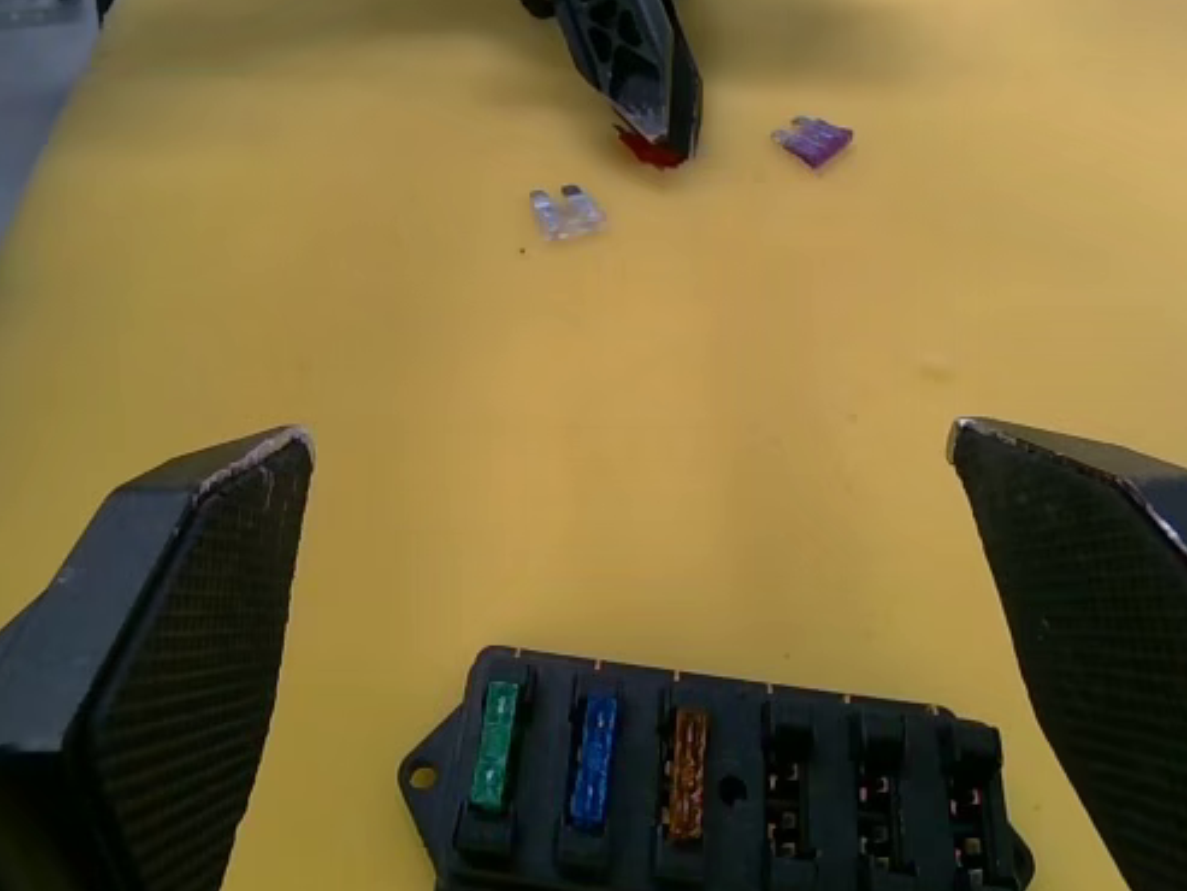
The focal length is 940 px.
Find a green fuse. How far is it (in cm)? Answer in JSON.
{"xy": [487, 791], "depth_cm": 14.9}
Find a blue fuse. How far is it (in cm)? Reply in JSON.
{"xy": [600, 723], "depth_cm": 15.8}
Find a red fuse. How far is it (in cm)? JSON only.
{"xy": [689, 735], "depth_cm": 15.6}
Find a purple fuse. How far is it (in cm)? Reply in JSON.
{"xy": [815, 140], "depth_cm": 28.7}
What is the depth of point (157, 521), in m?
0.071
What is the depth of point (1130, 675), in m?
0.074
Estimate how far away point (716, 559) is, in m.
0.204
